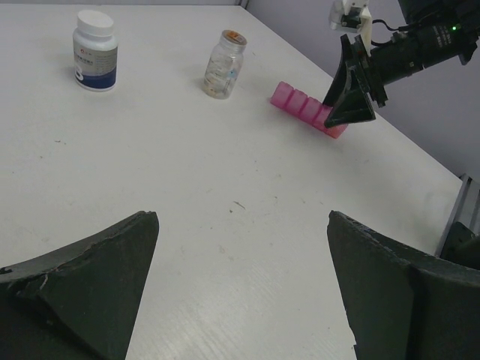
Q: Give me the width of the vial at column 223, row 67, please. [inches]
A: 1.9 inches or so.
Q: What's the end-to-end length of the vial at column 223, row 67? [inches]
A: About 4.0 inches, I think.
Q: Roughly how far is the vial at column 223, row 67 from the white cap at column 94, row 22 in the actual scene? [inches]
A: It comes to 7.1 inches.
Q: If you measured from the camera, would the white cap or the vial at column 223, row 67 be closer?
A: Should be the white cap.
